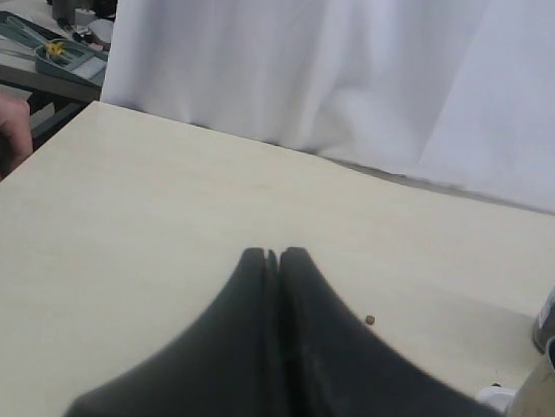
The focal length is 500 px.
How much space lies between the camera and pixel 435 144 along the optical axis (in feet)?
2.166

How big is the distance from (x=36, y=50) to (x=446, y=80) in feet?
1.795

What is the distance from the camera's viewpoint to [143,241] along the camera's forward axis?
1.481 ft

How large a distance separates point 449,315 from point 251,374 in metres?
0.439

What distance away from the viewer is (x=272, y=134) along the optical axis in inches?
26.59

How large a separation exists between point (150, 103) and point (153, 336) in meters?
0.383

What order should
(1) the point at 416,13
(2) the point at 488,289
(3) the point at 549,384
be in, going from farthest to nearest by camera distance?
(1) the point at 416,13, (2) the point at 488,289, (3) the point at 549,384

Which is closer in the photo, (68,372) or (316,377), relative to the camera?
(316,377)

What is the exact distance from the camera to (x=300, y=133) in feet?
2.185

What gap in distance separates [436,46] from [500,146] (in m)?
0.169

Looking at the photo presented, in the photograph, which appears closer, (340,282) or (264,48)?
(340,282)

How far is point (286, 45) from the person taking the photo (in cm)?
60.9

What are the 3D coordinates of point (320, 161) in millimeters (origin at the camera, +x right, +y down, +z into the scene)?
(58, -64, 683)

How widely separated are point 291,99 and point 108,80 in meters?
0.238

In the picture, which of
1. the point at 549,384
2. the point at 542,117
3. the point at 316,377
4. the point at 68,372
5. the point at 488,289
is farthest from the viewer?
the point at 542,117

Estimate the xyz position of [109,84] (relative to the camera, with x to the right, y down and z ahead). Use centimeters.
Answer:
(-21.9, -16.1, 65.3)

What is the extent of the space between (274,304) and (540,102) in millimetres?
650

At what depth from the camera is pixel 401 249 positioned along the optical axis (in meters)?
0.543

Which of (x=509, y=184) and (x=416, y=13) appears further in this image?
(x=509, y=184)

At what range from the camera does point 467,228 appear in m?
0.623

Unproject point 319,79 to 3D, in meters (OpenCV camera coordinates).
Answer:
(0.052, -0.160, 0.620)

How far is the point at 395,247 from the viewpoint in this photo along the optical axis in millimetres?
544

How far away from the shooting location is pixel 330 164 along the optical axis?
681 mm
